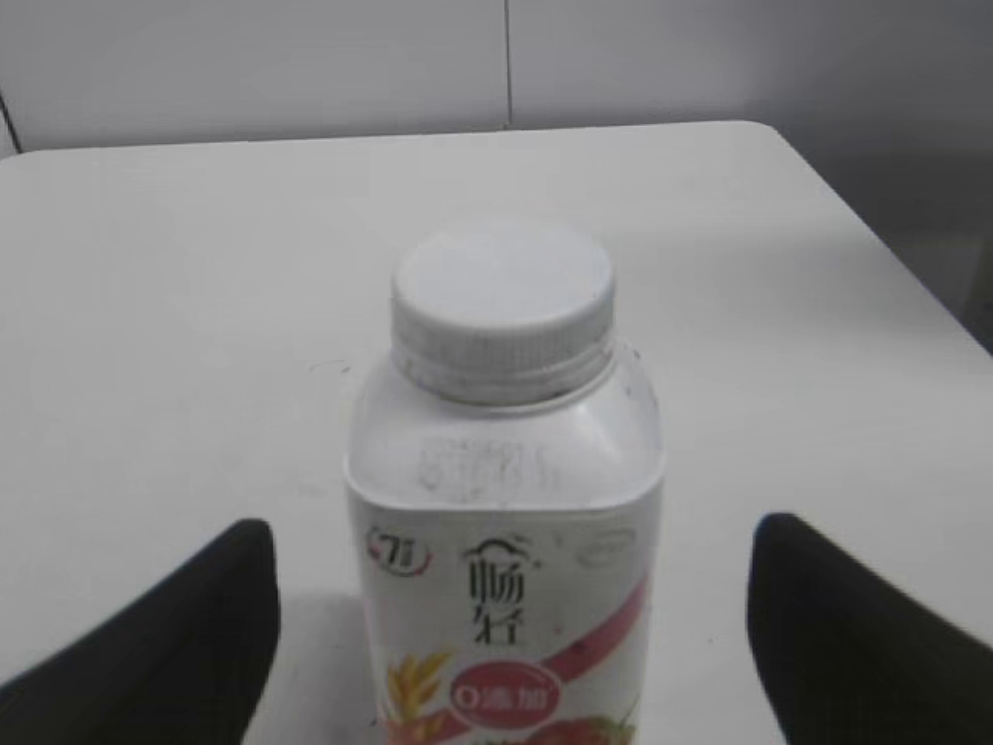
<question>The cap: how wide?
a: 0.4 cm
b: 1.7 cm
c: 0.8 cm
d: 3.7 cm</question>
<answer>d</answer>
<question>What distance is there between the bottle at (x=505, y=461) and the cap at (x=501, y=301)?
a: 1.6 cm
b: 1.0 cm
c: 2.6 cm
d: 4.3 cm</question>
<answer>c</answer>
